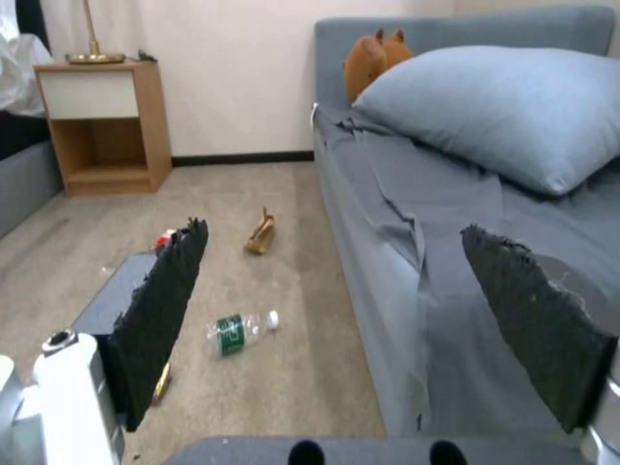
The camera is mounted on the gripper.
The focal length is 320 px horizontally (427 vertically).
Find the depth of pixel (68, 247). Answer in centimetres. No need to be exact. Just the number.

113

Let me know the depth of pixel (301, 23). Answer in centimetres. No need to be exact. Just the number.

168

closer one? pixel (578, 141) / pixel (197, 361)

pixel (578, 141)

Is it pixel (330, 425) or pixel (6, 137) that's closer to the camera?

pixel (330, 425)

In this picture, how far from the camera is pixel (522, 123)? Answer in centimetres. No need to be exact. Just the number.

64

